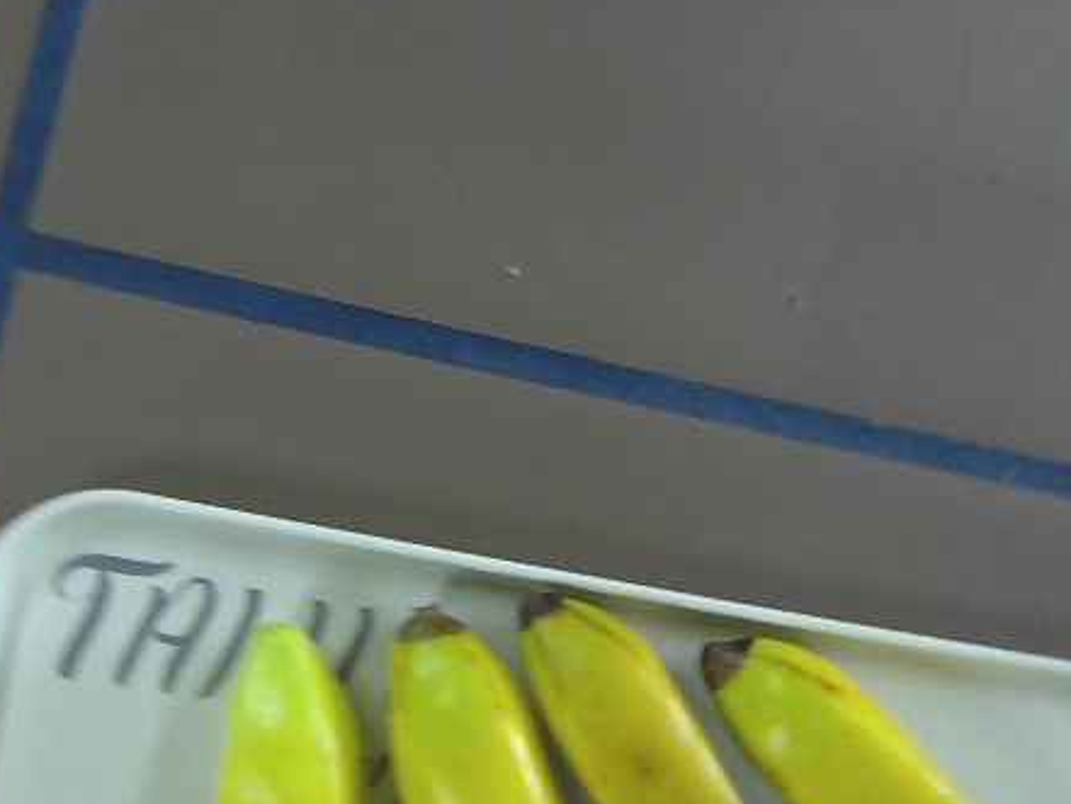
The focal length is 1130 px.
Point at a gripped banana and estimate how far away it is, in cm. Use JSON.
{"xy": [287, 790], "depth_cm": 25.6}
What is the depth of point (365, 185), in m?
0.302
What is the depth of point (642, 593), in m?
0.294
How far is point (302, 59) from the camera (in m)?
0.303
